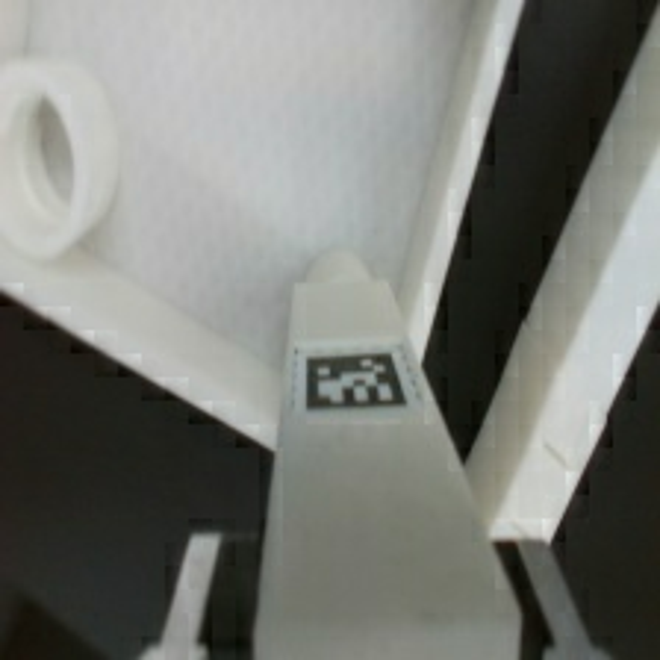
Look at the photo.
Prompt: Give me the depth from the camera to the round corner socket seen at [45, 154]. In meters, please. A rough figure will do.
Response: ~0.16 meters.

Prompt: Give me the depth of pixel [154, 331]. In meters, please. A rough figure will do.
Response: ~0.16 meters.

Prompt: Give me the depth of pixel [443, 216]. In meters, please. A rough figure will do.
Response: ~0.15 meters.

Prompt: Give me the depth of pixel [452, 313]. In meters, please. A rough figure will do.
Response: ~0.19 meters.

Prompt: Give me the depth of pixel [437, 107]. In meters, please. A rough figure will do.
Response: ~0.17 meters.

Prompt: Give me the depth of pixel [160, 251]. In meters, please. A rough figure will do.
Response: ~0.17 meters.

